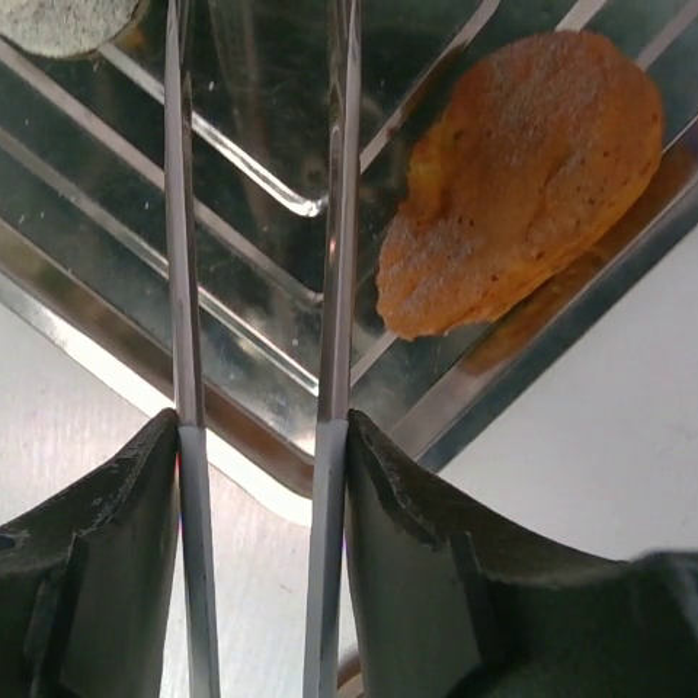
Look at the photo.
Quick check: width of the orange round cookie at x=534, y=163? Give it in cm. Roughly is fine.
6 cm.
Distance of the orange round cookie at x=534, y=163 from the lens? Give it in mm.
167 mm.
